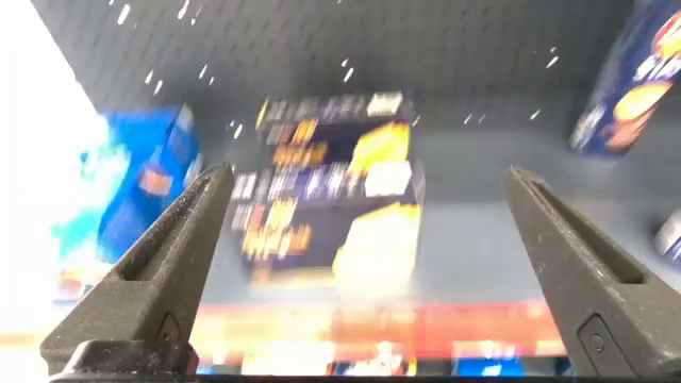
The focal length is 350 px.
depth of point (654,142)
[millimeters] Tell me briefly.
The range from the camera to point (654,142) is 436mm.
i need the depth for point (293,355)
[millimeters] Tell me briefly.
The picture puts point (293,355) at a depth of 289mm.
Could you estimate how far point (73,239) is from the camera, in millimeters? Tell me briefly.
The range from the camera to point (73,239) is 290mm.
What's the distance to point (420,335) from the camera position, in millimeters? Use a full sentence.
From where the picture was taken, point (420,335) is about 286mm away.
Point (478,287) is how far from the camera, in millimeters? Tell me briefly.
The estimated depth of point (478,287) from the camera is 311mm.
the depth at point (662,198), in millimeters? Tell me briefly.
Point (662,198) sits 373mm from the camera.
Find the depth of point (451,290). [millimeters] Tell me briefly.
From the viewpoint of this photo, point (451,290) is 311mm away.
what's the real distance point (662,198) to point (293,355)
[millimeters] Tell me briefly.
Between point (662,198) and point (293,355), the distance is 414mm.
